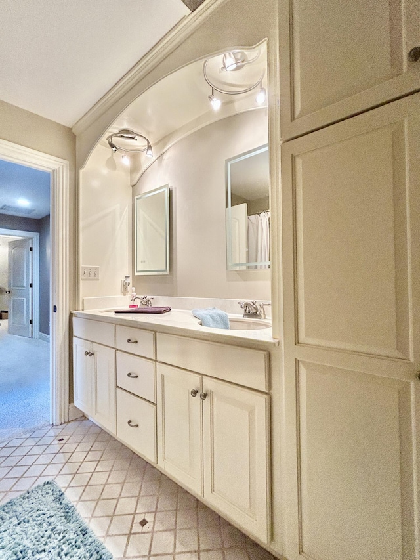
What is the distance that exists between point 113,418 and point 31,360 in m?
2.92

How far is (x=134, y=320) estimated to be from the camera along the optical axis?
1.49 metres

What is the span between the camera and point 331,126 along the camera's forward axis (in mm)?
807

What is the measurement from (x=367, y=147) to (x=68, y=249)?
215 centimetres

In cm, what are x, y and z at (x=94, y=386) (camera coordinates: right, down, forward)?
(-85, 78, 183)

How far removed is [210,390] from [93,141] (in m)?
2.08

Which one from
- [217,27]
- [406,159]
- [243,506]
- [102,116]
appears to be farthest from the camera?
[102,116]

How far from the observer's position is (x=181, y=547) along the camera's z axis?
41.5 inches

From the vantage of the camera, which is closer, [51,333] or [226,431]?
[226,431]

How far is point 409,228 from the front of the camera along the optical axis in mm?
675

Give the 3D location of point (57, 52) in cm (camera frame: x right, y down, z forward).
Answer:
(-89, -133, 146)

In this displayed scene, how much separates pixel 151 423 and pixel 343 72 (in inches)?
68.2

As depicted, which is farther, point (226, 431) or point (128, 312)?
point (128, 312)

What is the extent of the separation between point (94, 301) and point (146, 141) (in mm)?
1466

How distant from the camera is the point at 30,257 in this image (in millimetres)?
5297

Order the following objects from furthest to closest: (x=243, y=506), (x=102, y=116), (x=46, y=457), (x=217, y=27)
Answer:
(x=102, y=116) → (x=46, y=457) → (x=217, y=27) → (x=243, y=506)

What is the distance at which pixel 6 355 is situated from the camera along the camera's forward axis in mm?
3930

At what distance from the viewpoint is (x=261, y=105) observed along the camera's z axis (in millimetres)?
1620

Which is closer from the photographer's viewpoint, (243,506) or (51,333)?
(243,506)

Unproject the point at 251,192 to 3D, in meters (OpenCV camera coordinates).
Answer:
(0.28, -0.60, 1.70)

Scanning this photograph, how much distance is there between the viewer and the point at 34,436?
6.16ft

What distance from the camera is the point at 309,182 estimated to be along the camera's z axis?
33.8 inches

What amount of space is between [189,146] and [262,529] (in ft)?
7.73
